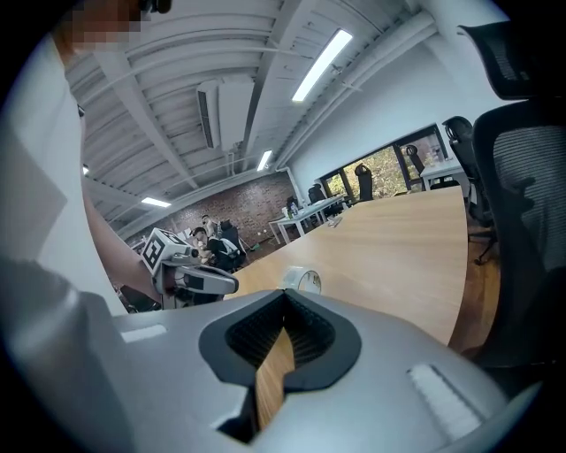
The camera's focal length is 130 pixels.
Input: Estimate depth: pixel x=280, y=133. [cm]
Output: 323.0 cm
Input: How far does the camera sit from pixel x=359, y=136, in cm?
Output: 236.6 cm
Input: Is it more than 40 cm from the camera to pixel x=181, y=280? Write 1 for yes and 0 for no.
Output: 0
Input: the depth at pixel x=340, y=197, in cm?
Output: 230.7 cm
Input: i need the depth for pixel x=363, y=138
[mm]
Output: 2325 mm
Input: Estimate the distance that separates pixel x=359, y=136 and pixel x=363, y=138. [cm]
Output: 9.3 cm
